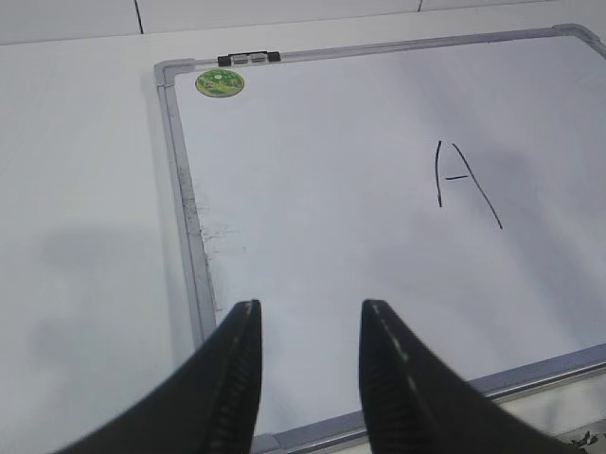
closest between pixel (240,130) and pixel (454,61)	pixel (240,130)
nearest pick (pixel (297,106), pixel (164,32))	pixel (297,106)
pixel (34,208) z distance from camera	0.413 meters
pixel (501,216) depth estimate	0.441 meters
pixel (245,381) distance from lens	0.093 meters
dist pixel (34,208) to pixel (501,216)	0.423 meters
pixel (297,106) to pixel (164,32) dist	0.227 meters
